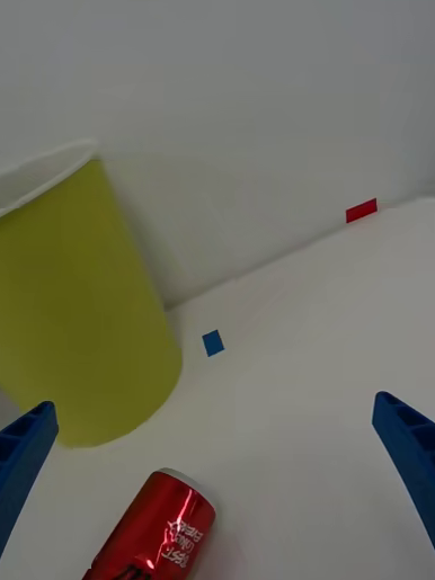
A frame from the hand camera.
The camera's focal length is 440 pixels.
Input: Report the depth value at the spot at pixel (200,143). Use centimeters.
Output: 47.0 cm.
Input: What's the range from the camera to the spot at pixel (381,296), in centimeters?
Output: 44.0 cm.
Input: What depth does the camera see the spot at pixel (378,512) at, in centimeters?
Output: 27.8 cm.
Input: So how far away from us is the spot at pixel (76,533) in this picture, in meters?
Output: 0.344 m.
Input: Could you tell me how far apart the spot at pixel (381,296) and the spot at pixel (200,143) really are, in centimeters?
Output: 24.6 cm.
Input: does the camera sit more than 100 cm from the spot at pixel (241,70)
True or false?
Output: False.
